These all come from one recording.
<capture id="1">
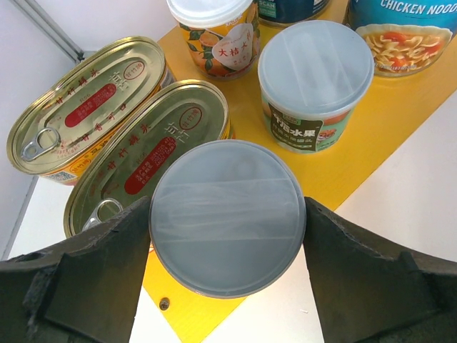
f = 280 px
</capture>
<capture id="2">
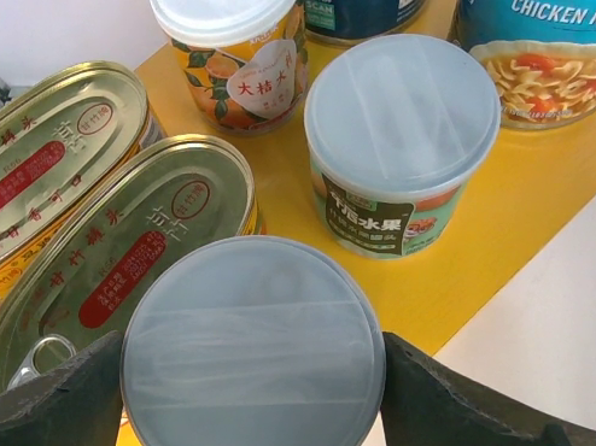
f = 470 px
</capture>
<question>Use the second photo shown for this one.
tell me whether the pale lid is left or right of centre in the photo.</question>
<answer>Right</answer>
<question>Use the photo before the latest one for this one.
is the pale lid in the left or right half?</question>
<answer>Right</answer>
